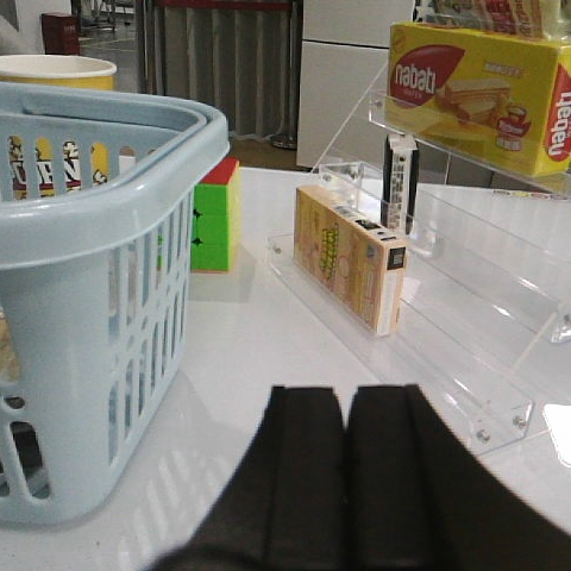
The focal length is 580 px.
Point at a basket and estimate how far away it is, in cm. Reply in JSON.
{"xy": [73, 278], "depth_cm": 22.5}
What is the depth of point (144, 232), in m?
0.231
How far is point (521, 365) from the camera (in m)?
0.469
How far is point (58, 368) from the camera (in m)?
0.246
